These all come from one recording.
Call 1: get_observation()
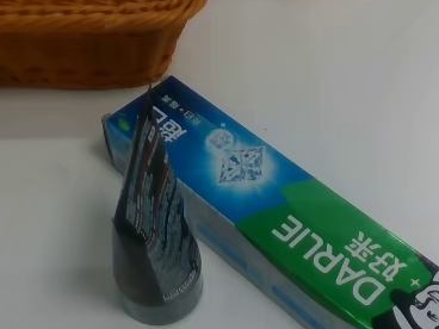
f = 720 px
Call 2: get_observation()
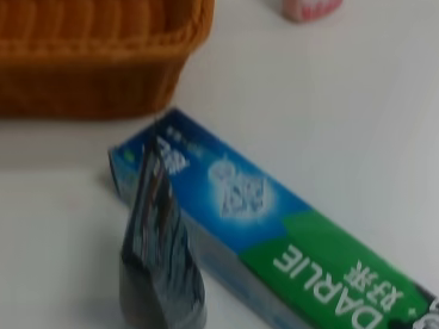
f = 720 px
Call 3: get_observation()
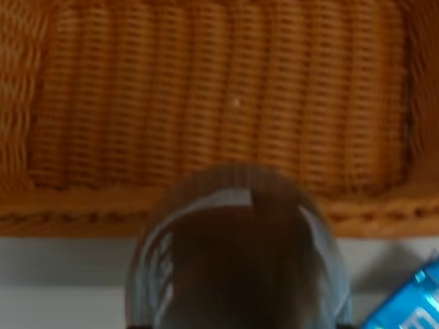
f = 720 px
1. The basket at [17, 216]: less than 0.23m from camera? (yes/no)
No.
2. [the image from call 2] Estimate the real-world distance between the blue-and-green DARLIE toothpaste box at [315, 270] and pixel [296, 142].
0.140m.
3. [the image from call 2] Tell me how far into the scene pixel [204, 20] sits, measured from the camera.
0.456m.
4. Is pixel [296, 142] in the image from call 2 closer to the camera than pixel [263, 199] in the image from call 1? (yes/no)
No.
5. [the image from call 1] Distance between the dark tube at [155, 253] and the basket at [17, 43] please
0.194m.
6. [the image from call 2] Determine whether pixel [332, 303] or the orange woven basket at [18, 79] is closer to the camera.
Pixel [332, 303].
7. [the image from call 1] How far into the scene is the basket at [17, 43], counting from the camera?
0.455m.
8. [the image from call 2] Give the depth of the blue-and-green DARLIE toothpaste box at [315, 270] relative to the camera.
0.393m.
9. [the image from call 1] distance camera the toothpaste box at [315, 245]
0.379m.
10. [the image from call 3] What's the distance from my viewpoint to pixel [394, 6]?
0.405m.
